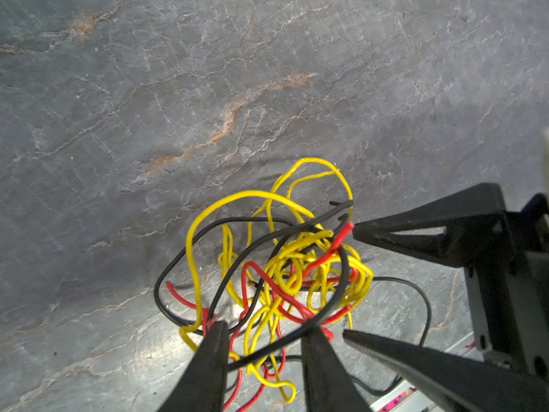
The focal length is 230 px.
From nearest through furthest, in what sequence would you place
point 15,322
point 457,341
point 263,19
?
point 15,322, point 263,19, point 457,341

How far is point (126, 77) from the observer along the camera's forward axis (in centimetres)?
16.0

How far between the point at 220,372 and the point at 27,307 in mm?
146

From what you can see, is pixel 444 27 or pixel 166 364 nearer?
pixel 166 364

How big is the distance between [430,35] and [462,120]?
0.339 feet

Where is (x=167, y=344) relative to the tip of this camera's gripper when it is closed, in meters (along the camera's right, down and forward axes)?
(-0.072, 0.045, 0.071)

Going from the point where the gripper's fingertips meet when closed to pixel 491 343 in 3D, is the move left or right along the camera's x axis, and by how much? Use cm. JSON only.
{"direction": "right", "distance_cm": 12.6}

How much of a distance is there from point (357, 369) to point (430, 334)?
0.100 meters

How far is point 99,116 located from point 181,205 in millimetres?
80

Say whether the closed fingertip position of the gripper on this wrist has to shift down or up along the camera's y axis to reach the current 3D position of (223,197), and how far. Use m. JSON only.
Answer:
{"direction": "up", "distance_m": 0.056}

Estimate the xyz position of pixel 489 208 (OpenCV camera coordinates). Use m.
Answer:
(0.113, 0.001, 0.130)

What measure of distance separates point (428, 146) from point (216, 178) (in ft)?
0.801

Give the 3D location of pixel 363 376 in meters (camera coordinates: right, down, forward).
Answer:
(0.084, 0.153, 0.232)

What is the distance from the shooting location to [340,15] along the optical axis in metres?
0.235

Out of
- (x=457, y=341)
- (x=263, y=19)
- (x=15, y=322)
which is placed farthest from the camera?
(x=457, y=341)

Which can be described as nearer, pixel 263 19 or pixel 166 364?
pixel 166 364

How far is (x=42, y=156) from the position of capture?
14.0 cm

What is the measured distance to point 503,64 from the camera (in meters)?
0.341

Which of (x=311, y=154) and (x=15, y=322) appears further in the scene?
(x=311, y=154)

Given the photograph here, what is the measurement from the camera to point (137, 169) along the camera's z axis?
0.161 meters

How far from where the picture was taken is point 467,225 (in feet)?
0.450

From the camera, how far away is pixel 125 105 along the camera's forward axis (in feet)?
0.523

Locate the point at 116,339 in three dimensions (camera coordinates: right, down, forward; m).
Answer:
(-0.109, 0.086, 0.154)

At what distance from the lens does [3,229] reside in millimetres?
132

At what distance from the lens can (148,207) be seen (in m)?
0.163

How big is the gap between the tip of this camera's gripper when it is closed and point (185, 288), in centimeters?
9.9

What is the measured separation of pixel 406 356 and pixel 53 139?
236mm
